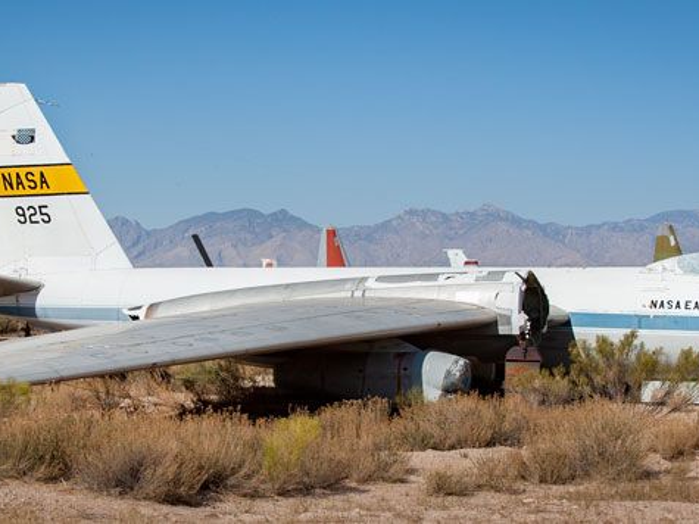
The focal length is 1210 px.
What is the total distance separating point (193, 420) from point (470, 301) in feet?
17.6

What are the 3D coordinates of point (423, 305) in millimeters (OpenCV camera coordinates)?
(1011, 599, 16687)

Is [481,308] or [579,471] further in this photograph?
[481,308]

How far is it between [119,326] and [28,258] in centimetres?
643

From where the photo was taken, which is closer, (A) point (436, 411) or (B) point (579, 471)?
(B) point (579, 471)

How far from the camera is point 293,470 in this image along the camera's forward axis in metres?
9.71

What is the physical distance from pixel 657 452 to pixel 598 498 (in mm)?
2803

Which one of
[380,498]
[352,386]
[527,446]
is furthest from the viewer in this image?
[352,386]

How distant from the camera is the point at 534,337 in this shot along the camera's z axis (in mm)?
16409

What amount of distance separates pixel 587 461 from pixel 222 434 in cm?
323

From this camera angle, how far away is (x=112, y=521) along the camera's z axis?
8.17m

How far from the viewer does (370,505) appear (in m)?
9.13

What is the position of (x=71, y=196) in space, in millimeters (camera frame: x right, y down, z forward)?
(-4791, -1128, 20588)

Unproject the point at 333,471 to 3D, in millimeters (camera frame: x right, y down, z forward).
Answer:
(-135, 1734, 9973)

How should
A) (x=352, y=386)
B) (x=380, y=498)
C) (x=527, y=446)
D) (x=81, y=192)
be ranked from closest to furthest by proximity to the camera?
(x=380, y=498), (x=527, y=446), (x=352, y=386), (x=81, y=192)

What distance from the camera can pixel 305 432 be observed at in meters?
10.5

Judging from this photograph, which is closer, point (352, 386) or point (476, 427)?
point (476, 427)

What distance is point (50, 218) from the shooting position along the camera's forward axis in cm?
2042

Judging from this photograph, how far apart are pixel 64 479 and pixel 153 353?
2.47 meters

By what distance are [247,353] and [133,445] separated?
342cm

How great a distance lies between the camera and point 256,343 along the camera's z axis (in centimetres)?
1320

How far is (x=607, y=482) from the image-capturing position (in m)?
10.3

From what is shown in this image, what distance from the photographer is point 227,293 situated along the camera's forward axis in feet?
58.4
